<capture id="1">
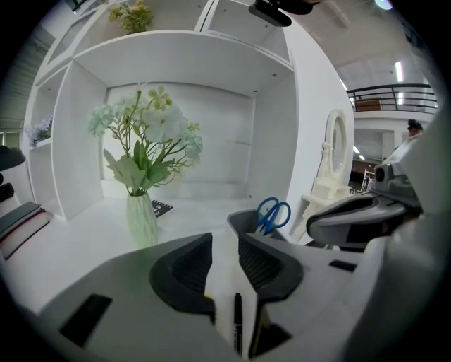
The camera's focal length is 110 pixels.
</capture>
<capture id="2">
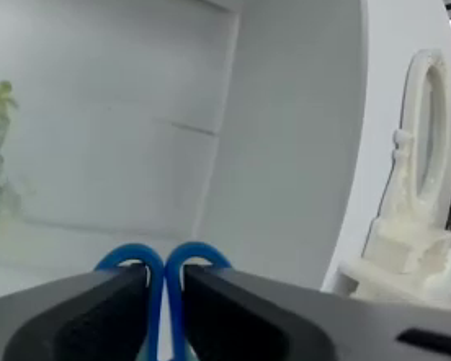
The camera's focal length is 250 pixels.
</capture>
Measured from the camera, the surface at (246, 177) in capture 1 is 52.1cm away.
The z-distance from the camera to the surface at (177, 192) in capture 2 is 41.3cm.
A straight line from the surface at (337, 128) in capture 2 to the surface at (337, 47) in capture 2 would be 8.8cm long.
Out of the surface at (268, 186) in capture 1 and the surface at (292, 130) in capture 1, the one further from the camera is the surface at (268, 186) in capture 1.
